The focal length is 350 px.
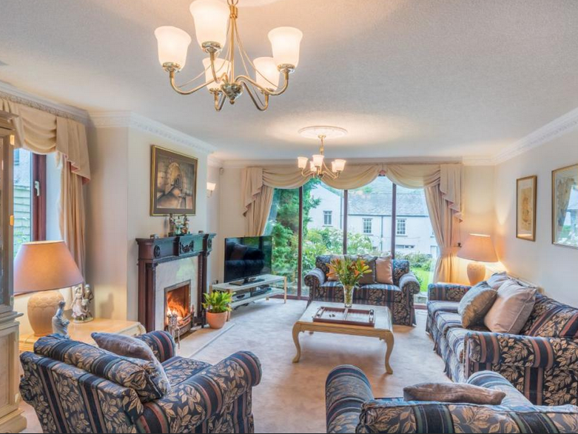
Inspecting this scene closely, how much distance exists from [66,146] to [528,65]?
372 cm

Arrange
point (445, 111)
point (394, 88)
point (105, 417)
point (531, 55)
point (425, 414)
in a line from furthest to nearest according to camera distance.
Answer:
point (445, 111), point (394, 88), point (531, 55), point (105, 417), point (425, 414)

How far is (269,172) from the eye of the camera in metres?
6.26

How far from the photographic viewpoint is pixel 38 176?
3.39 metres

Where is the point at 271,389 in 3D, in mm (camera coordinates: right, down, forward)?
(-148, 1519, 3044)

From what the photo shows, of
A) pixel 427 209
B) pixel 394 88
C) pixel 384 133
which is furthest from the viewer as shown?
pixel 427 209

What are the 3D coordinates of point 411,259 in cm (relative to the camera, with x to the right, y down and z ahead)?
(211, 73, 588)

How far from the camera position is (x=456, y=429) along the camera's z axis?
116 cm

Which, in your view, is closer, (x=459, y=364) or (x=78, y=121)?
(x=459, y=364)

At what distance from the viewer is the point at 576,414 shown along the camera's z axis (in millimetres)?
1210

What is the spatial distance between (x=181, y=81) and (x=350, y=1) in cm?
146

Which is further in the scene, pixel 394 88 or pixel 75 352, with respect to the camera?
pixel 394 88

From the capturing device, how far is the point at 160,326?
401 centimetres

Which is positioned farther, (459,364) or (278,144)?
(278,144)

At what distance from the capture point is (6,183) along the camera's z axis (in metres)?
2.44

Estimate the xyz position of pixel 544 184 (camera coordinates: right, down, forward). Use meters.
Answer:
(2.79, -0.36, 3.70)

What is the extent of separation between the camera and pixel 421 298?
5.84m

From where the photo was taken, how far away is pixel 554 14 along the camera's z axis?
5.23 feet

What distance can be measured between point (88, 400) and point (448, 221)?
210 inches

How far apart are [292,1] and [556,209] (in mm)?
3351

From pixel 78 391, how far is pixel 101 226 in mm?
2231

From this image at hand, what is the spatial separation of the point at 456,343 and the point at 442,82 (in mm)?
2179

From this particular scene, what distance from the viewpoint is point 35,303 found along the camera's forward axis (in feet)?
9.27
